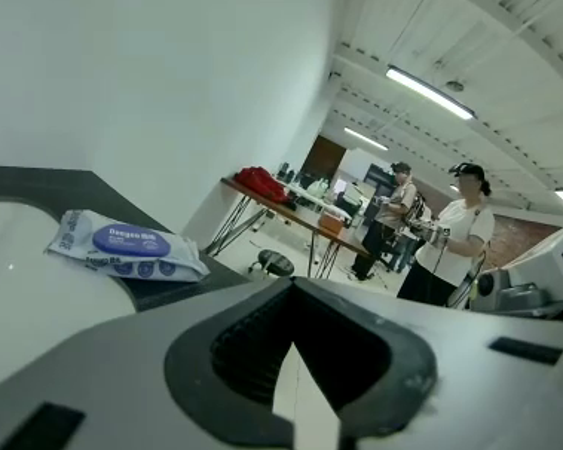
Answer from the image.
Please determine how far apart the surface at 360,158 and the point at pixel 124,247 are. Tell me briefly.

4.29 m

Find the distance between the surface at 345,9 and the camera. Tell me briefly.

About 1.69 m from the camera.

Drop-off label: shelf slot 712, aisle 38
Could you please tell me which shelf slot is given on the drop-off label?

The label gives shelf slot 712.

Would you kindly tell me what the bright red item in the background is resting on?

On the long table.

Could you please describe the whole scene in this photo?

A dark gripper reaches in from the bottom of the view, near a white and purple packet lying on a grey and black surface. In the background, two people wearing caps stand in a bright room with a long cluttered table. The room has pale walls and a white ceiling with strip lights.

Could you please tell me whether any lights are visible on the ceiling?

Yes, strip lights are visible.

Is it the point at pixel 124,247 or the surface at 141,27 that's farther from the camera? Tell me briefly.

The surface at 141,27 is further.

